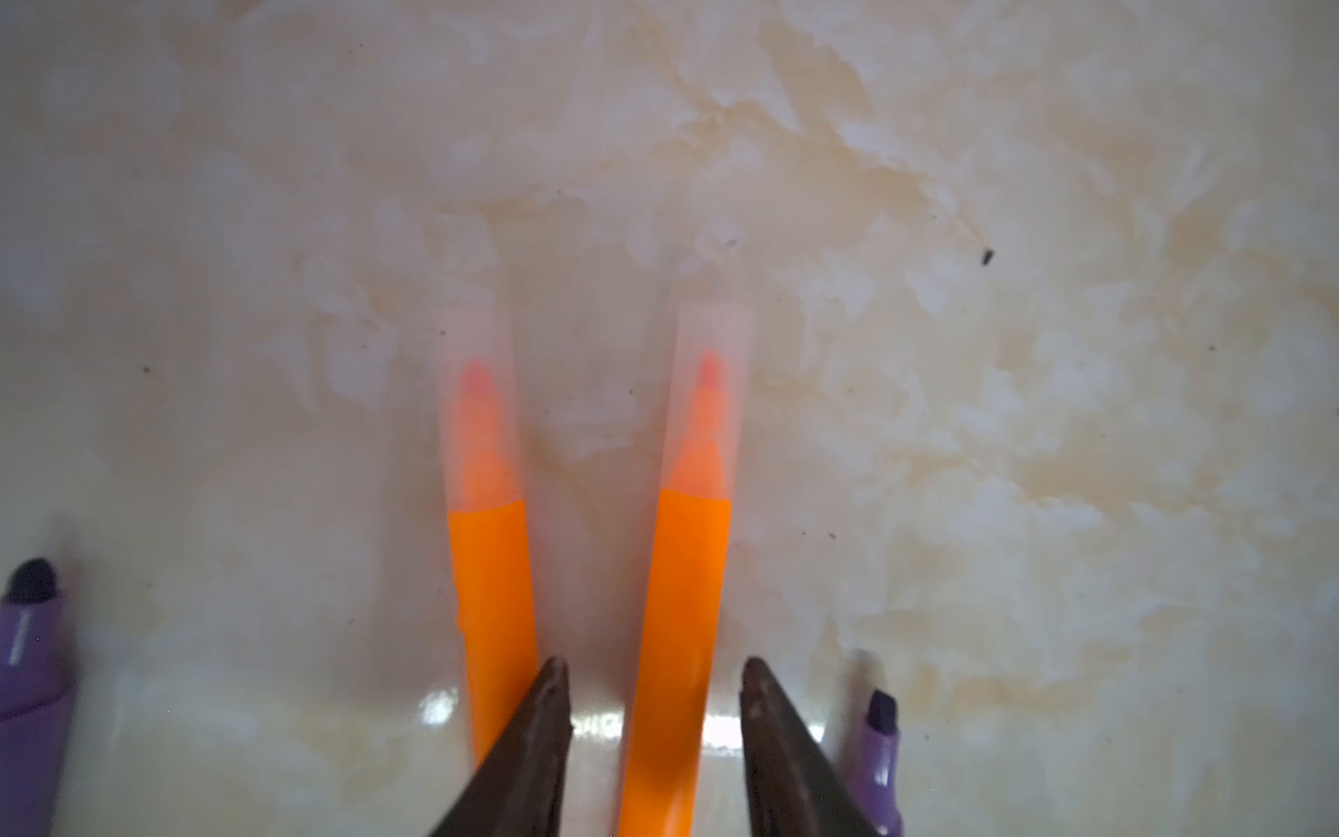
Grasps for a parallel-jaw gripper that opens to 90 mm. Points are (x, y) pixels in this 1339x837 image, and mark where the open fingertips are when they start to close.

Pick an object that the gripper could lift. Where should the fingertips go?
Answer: [[408, 551], [584, 536]]

